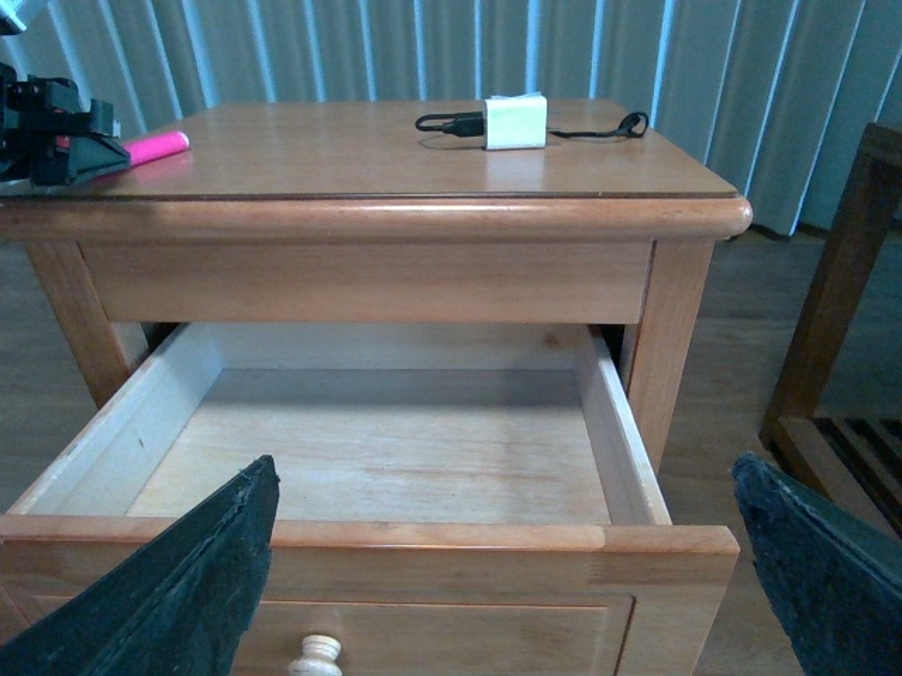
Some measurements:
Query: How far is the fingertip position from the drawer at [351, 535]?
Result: 6.2 inches
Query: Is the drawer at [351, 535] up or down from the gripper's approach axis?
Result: down
